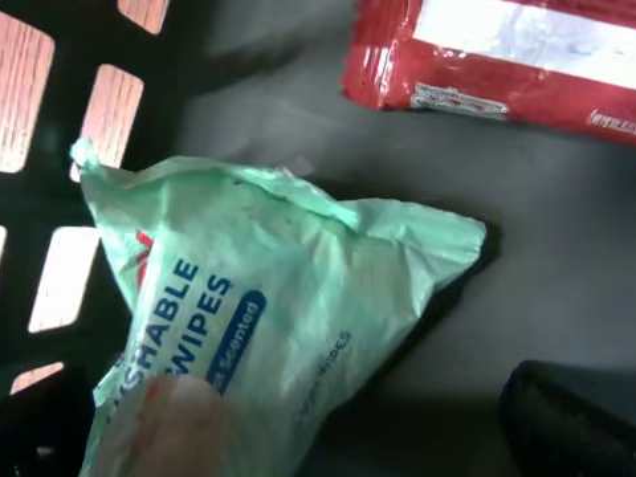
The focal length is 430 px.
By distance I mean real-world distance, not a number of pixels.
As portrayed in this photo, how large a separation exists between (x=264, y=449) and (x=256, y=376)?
16 mm

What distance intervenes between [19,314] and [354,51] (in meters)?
0.09

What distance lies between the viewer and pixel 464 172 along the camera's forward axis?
96 mm

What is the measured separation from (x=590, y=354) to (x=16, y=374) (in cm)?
12.3

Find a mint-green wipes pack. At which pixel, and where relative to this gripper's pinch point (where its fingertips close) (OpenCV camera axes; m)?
[268,318], offset (-0.003, -0.020, -0.023)

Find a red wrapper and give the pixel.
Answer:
(533, 60)

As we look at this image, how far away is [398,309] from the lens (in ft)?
0.26

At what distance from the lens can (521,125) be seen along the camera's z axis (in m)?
0.09

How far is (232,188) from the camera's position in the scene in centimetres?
7.5

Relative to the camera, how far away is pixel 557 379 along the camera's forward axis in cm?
9.5

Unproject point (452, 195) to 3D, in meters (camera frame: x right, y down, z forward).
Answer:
(0.030, -0.010, 0.097)

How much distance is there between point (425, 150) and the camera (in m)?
0.10

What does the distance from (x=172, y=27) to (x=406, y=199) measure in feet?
0.22

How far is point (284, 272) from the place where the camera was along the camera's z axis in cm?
7.3

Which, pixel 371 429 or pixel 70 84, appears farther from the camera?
pixel 371 429

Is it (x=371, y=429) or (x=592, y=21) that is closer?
(x=592, y=21)

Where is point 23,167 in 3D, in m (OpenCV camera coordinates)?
(-0.054, -0.013, 0.076)

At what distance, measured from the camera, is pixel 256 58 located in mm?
103
